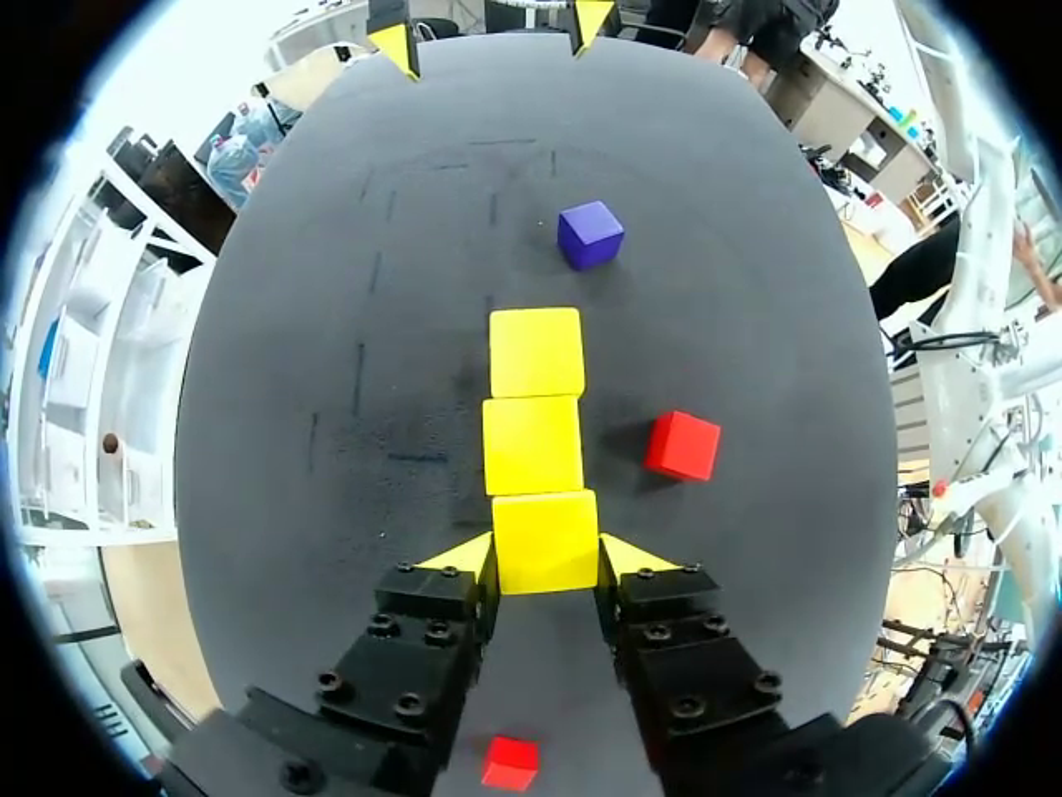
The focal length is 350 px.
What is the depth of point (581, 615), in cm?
18.1
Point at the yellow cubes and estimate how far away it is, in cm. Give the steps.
Position in the image: (535, 444)
Endpoints: (529, 397), (534, 493)
Apparent span = √((534 − 529)² + (493 − 397)²) = 96 px
Physical span ≈ 2.9 cm
Depth = focal length × physical span / apparent span = 350 × 2.9 / 96 = 10.6 cm
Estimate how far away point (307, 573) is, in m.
0.175
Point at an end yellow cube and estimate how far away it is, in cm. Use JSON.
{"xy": [545, 540], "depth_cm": 9.9}
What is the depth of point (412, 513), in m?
0.188
